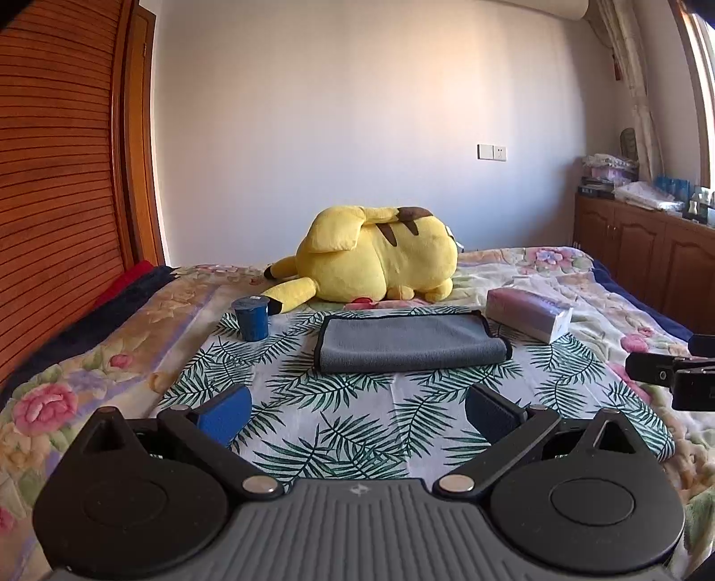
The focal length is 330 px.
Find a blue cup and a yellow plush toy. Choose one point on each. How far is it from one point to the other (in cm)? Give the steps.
Blue cup: at (251, 309), depth ≈ 52.5 cm
Yellow plush toy: at (373, 253), depth ≈ 72.8 cm
Gap in the image plane ≈ 24.1 cm
Depth gap = 72.8 - 52.5 = 20.3 cm
Distance = √(gap in the image plane² + depth gap²) = √(24.1² + 20.3²) = 31.5 cm
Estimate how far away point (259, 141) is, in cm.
151.0
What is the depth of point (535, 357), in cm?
46.4
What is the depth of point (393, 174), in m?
1.595
